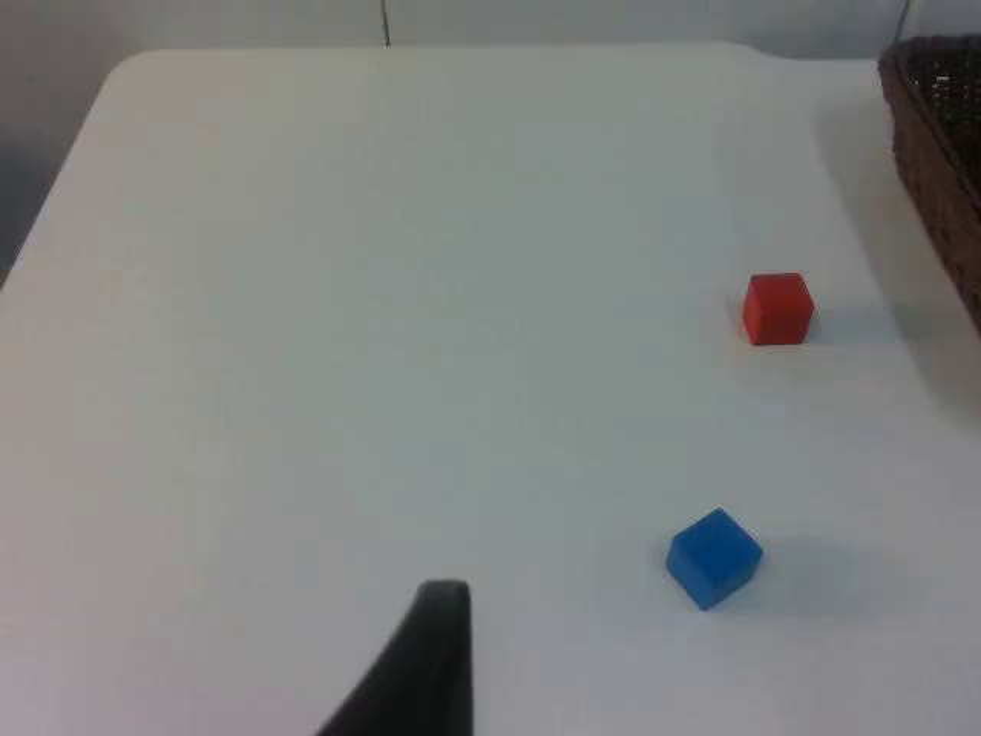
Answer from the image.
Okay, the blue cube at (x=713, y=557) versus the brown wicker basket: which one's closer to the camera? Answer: The blue cube.
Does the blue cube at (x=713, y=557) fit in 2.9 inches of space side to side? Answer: Yes.
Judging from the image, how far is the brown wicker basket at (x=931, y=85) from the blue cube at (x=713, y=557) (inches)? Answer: Best guess: 15.0 inches.
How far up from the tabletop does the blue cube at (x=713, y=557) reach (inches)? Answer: It's 1.1 inches tall.
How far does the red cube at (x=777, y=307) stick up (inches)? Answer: It's 1.2 inches tall.
